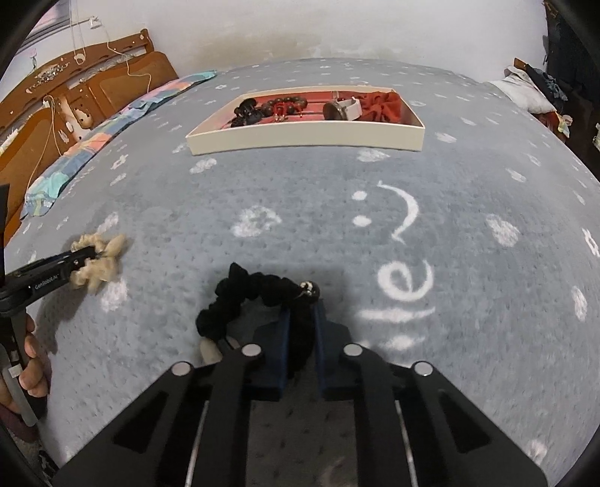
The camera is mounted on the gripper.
From where the picture was taken, the black scrunchie at pixel <257, 292> is about 124 mm away.
How much farther the white jewelry tray at pixel <308, 137> is than the blanket at pixel <338, 210> from the camera: 81 mm.
The estimated depth of point <293, 294> from the camera is 118 mm.
The scene depth at point <248, 149> is 293 mm.
In camera coordinates, point <272, 162> has a depth of 254 mm.
Measured from the camera, point <448, 272> is 135 mm away.
The distance from the camera to point <179, 165> is 296 mm.
